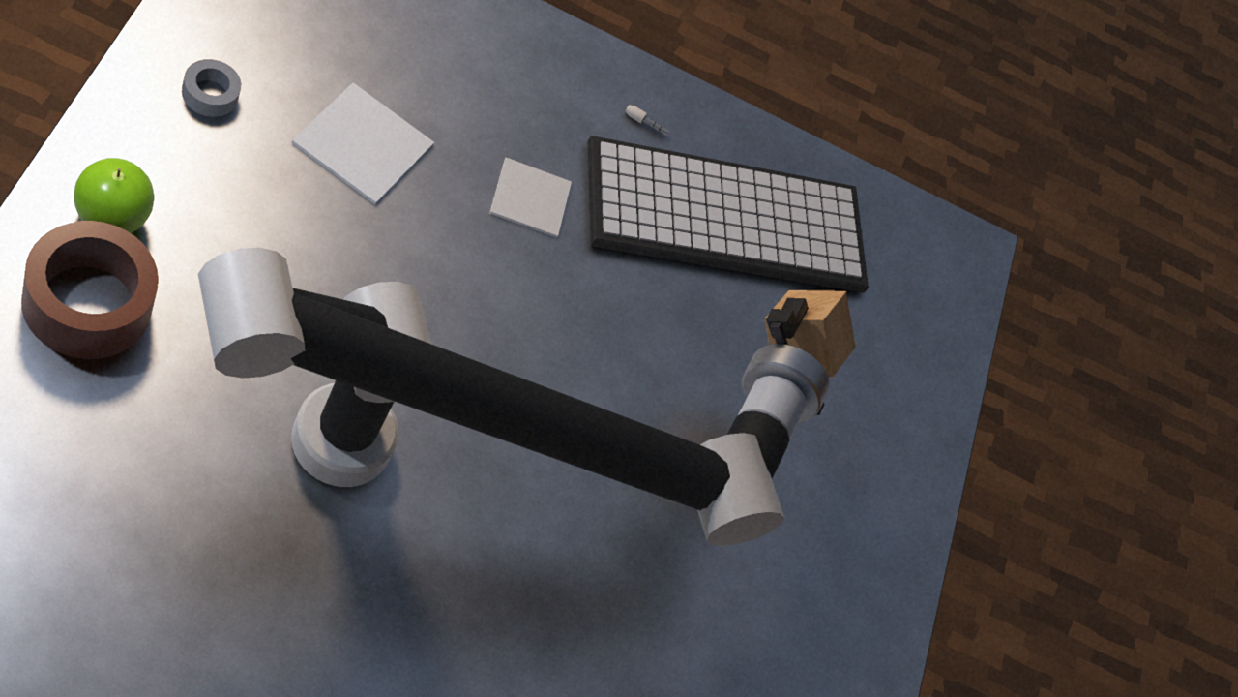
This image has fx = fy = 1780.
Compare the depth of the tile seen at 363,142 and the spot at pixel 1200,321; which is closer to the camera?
Closer: the tile seen at 363,142
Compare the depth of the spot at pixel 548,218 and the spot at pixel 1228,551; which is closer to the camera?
Closer: the spot at pixel 548,218
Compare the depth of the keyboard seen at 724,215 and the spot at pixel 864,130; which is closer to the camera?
Closer: the keyboard seen at 724,215
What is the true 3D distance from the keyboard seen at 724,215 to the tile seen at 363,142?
About 0.38 m.
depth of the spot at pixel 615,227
Depth: 1.77 m.
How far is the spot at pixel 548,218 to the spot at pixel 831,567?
My estimate is 0.44 m.
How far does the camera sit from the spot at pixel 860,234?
1.88 m from the camera.
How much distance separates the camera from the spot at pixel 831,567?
Roughly 1.67 m from the viewpoint.
